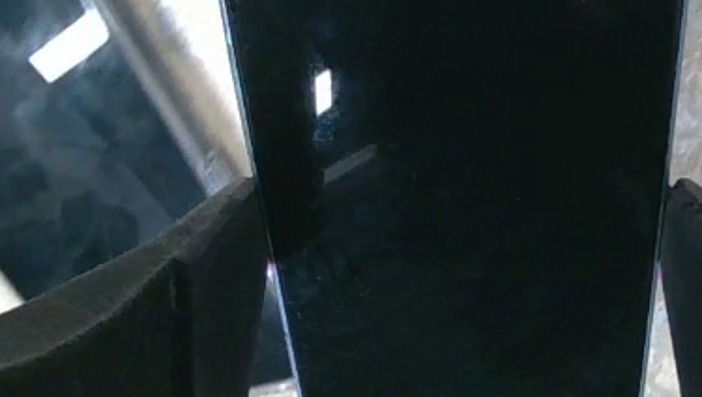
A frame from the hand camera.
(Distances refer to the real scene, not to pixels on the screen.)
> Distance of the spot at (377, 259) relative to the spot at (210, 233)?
1.5 inches
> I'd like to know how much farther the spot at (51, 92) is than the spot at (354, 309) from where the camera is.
1.8 inches
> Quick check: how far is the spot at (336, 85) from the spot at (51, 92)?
3.9 inches
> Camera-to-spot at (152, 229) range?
8.5 inches
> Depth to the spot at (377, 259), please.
5.8 inches
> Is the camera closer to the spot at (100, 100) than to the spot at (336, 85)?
no
